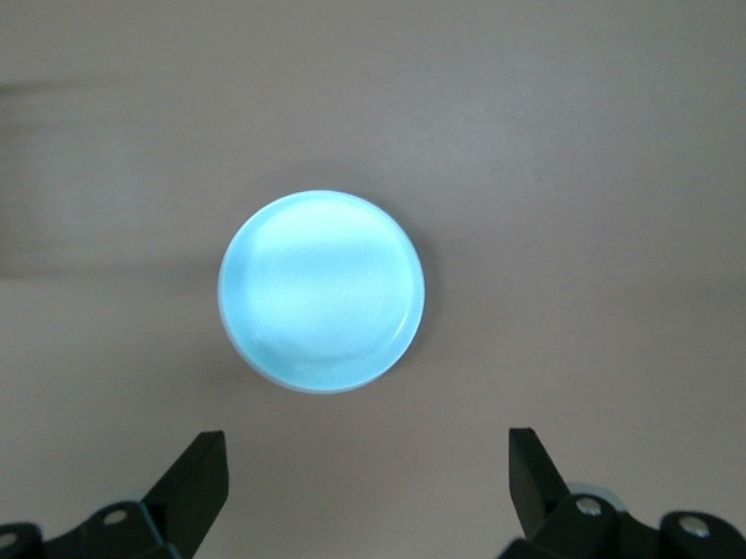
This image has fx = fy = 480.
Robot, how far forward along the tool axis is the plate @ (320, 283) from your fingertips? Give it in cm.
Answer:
29 cm
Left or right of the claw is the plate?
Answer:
left
